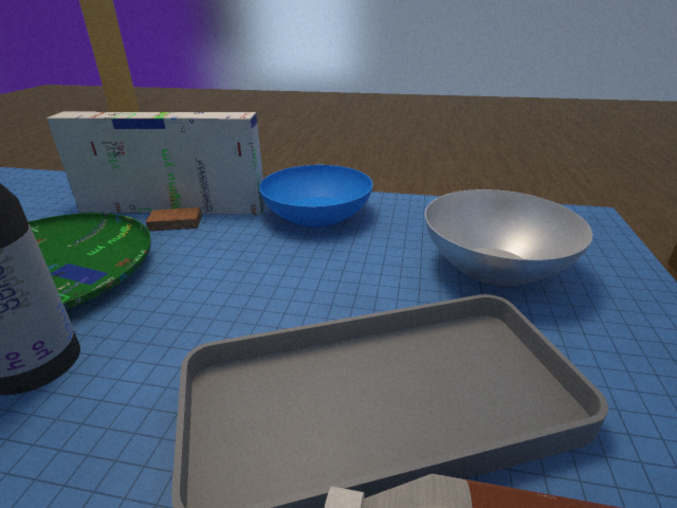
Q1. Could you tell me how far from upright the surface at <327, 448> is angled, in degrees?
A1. 90

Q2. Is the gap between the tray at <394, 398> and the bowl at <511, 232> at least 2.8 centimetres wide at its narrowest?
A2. no

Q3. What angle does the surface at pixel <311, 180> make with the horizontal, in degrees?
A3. 55

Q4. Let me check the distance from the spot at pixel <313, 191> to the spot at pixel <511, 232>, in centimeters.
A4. 22.4

